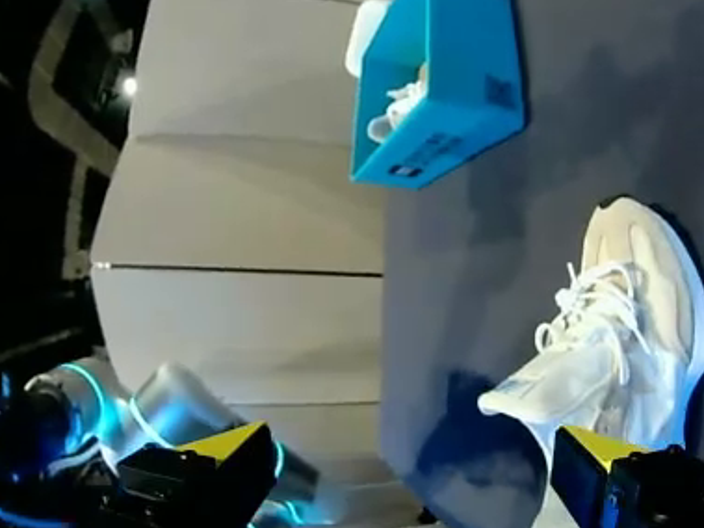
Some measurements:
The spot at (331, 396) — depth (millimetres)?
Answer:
Roughly 2002 millimetres.
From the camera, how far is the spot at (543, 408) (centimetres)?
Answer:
It's about 18.1 centimetres away.
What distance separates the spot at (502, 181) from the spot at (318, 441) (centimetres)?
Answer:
About 185.4 centimetres, straight-line.
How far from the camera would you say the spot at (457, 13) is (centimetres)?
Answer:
43.1 centimetres from the camera.
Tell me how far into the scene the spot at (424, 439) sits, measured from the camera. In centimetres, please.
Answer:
70.1 centimetres.
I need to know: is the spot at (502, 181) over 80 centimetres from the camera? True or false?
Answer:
False
